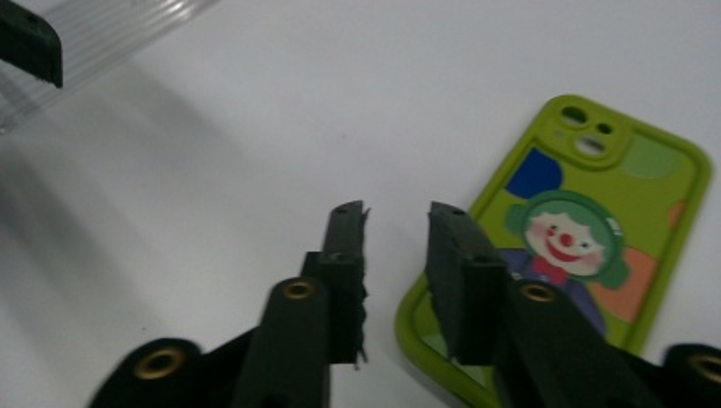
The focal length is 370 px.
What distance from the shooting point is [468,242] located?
80 millimetres

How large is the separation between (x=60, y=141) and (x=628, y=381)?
0.879 feet

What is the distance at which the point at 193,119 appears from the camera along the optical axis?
0.210 metres

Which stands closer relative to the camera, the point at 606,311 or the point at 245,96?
the point at 606,311

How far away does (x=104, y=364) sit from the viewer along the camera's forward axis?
5.74 inches

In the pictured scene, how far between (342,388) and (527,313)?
9.4 cm

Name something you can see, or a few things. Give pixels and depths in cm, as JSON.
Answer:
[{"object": "rack", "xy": [109, 33], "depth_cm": 25.8}, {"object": "case", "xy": [587, 247], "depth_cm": 14.5}]

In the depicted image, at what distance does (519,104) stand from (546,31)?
67mm

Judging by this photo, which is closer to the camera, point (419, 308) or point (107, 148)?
point (419, 308)

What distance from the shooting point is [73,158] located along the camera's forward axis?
201mm

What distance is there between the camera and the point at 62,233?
0.584 feet

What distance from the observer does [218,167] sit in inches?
7.53

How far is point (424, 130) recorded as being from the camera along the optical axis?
194 mm

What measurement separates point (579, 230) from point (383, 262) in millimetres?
81

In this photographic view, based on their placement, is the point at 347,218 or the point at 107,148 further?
the point at 107,148

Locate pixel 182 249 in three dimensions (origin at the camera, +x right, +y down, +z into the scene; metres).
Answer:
(-0.081, 0.021, 0.169)

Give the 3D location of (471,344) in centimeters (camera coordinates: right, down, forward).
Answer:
(2.3, 2.9, 7.5)

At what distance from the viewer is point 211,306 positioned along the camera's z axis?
154 mm
